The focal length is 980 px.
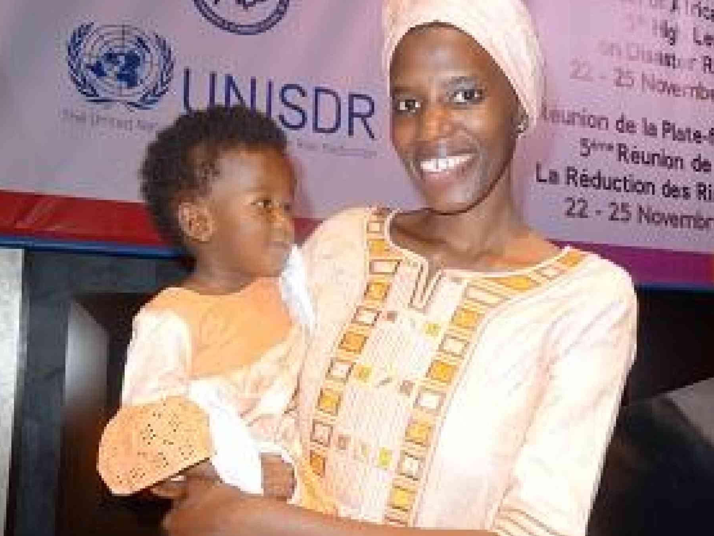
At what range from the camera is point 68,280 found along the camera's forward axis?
3440 millimetres

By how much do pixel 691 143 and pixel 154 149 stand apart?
3.07 meters

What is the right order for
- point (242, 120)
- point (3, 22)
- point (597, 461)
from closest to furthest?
1. point (597, 461)
2. point (242, 120)
3. point (3, 22)

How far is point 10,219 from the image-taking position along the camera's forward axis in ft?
9.41

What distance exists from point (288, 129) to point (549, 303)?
6.81 feet

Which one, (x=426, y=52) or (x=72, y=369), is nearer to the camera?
(x=426, y=52)

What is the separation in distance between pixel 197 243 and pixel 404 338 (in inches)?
12.8

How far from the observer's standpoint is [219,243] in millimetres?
1368

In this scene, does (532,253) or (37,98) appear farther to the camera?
(37,98)

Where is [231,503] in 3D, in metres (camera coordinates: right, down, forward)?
(-0.15, 0.28, 1.16)

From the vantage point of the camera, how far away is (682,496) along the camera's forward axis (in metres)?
1.75

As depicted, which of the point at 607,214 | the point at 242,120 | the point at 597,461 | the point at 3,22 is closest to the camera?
the point at 597,461

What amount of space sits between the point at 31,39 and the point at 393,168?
48.8 inches

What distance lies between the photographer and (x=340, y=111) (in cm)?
330

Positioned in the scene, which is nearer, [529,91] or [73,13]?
[529,91]

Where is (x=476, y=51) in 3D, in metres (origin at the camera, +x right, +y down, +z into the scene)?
(0.16, -0.28, 1.28)

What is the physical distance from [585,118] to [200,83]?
5.04 ft

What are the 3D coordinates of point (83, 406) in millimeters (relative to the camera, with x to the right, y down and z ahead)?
(-941, 476, 3357)

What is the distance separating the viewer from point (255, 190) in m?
1.37

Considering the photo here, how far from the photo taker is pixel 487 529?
3.98 ft

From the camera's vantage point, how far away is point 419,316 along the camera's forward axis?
4.38ft

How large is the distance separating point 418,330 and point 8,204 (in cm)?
192

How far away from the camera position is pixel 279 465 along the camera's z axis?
124 cm
